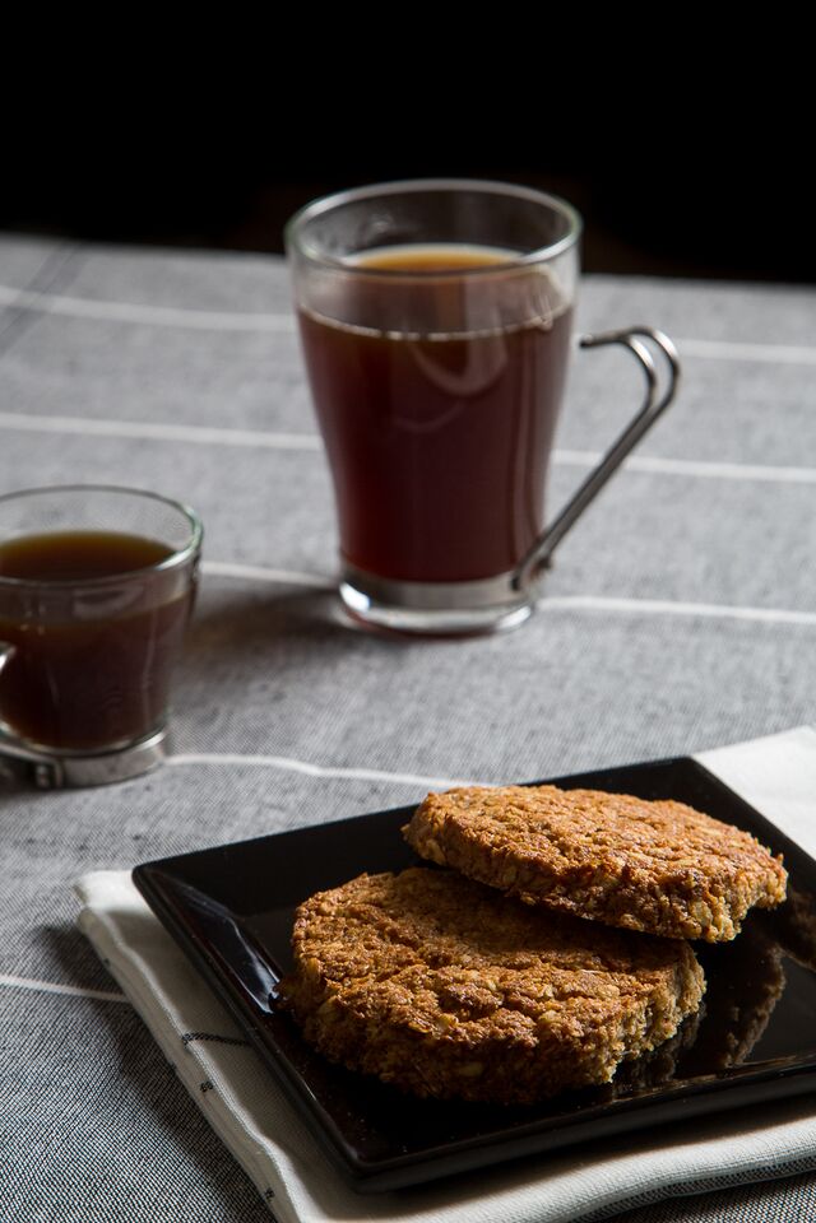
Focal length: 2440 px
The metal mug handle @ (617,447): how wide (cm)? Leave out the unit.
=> 3.2
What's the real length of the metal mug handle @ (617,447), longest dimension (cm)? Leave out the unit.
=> 7.9
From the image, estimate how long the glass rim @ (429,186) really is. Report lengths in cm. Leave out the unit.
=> 8.2
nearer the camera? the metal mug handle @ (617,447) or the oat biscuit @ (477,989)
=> oat biscuit
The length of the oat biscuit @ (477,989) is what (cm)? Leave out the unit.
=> 8.0
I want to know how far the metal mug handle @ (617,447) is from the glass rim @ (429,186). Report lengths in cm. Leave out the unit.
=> 9.5
